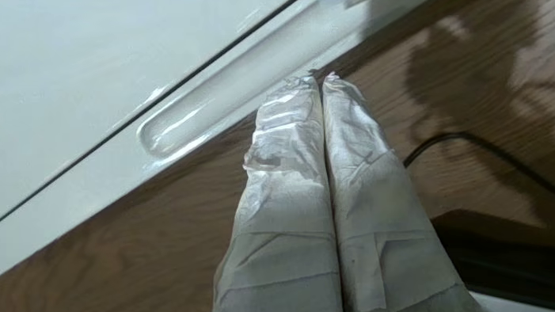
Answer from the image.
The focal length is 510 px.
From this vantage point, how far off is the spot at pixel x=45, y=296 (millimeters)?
~1261 mm

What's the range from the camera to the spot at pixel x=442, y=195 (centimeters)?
~78.3 cm

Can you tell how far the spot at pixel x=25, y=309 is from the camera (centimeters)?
~131.3 cm

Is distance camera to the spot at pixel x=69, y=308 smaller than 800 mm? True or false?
False

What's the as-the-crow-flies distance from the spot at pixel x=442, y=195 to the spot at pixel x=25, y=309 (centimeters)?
~108.4 cm

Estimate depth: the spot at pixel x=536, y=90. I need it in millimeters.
~683 mm

